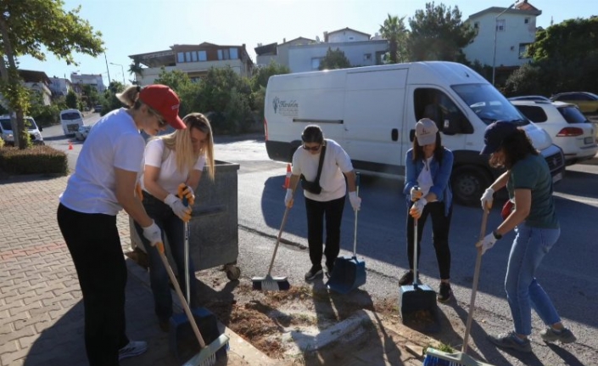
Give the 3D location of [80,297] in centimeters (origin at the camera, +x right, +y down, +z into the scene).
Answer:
(-209, 110, 404)

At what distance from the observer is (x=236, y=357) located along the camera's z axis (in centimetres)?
307

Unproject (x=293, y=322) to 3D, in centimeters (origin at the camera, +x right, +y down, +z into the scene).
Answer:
(-4, 123, 373)

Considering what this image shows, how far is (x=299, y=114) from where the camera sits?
33.4ft

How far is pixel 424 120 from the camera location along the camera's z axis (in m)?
3.98

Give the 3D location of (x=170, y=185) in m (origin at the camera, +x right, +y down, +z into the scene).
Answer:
(-1.05, 0.02, 3.45)

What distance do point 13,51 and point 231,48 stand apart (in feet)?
140

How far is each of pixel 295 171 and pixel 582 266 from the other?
343 cm

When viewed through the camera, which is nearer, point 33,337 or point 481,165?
point 33,337

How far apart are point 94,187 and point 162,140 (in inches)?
40.9

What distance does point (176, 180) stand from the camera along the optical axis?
11.3 ft

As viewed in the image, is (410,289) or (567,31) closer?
(410,289)

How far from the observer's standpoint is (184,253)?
353cm

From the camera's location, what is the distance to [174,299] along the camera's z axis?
3904 mm

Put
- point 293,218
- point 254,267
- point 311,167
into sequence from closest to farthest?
point 311,167
point 254,267
point 293,218

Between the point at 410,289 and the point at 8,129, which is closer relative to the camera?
the point at 410,289

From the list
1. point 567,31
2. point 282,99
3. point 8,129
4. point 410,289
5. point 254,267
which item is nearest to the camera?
point 410,289

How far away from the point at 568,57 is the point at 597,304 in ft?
122

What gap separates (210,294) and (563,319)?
10.8 feet

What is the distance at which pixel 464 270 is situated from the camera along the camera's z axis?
15.9 ft

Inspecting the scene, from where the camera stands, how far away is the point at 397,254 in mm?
5438

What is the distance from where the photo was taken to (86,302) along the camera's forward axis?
260cm

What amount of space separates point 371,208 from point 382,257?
8.01 ft
